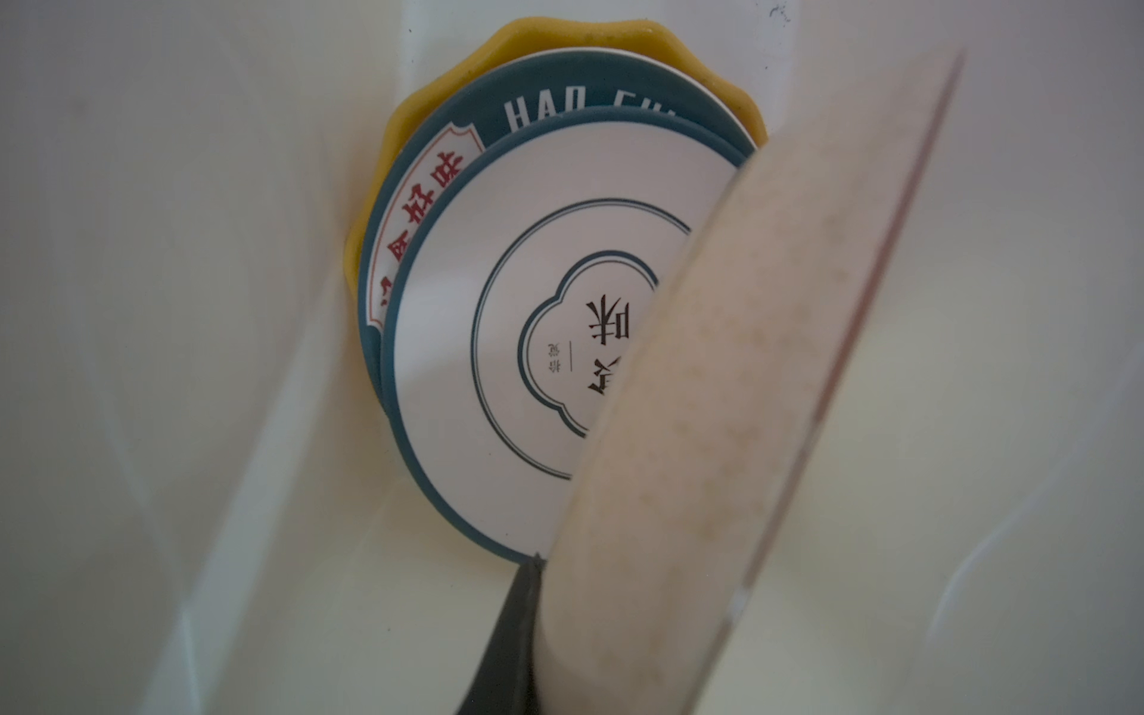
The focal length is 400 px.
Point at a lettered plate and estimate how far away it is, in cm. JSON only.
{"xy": [546, 246], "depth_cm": 15.6}
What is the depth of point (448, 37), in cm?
17.9
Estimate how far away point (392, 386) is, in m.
0.149
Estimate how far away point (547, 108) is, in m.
0.140
